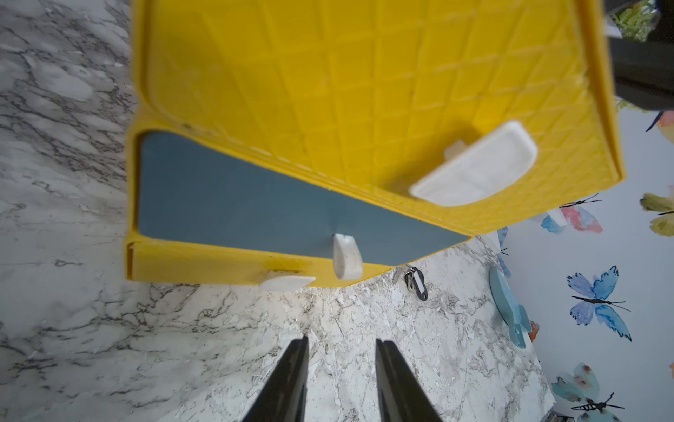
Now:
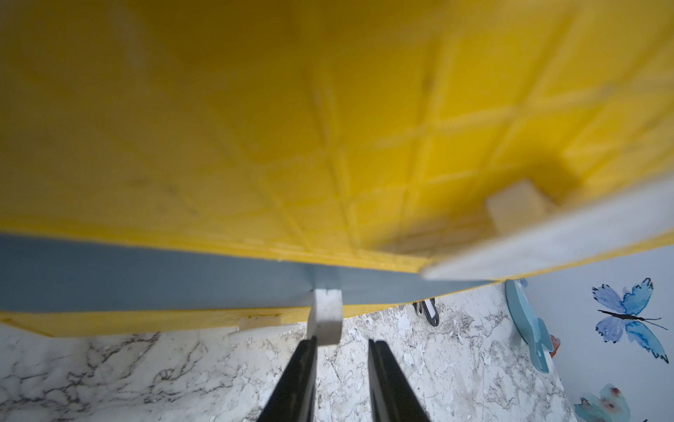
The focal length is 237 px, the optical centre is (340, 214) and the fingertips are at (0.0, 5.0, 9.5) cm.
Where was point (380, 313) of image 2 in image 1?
[376, 285]
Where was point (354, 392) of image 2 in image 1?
[354, 345]
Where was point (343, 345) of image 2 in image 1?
[345, 307]
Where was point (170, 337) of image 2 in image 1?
[209, 285]
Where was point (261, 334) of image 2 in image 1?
[280, 287]
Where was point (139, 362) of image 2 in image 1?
[187, 301]
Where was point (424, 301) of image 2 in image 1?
[414, 277]
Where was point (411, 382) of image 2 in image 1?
[403, 345]
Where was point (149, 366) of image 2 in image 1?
[194, 305]
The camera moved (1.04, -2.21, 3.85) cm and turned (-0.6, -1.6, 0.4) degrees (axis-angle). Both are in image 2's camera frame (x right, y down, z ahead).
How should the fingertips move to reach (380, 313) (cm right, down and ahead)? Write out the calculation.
Match in image 1: (376, 285)
Lens distortion: small
Corrected for the turn = (376, 285) rotated by (0.6, 1.6, -0.4) degrees = (383, 282)
Parallax in y = 282 − 313 = -31 px
Pixels from centre = 282 − 214 = 68 px
Depth = (focal length × move down − pixels from centre × move ahead) ÷ parallax = (237 × (-2.21) − 68 × 3.85) ÷ (-31) = (-523.77 − 261.8) ÷ (-31) = -785.57 ÷ (-31) = 25.3 cm
Right of the camera ≈ 4.3 cm
Down from the camera ≈ 9.9 cm
From the fingertips = (right, down, depth) − fingertips = (4.3, 9.9, 25.3) − (0.0, 5.0, 9.5) = (4.3, 4.9, 15.8) cm
Between the fingers? no
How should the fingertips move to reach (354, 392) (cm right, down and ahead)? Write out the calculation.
Match in image 1: (354, 345)
Lens distortion: small
Corrected for the turn = (354, 345) rotated by (0.6, 1.6, -0.4) degrees = (361, 342)
Parallax in y = 342 − 392 = -50 px
Pixels from centre = 342 − 214 = 128 px
Depth = (focal length × move down − pixels from centre × move ahead) ÷ parallax = (237 × (-2.21) − 128 × 3.85) ÷ (-50) = (-523.77 − 492.8) ÷ (-50) = -1016.57 ÷ (-50) = 20.3 cm
Right of the camera ≈ 1.2 cm
Down from the camera ≈ 14.2 cm
From the fingertips = (right, down, depth) − fingertips = (1.2, 14.2, 20.3) − (0.0, 5.0, 9.5) = (1.2, 9.2, 10.8) cm
Between the fingers? no
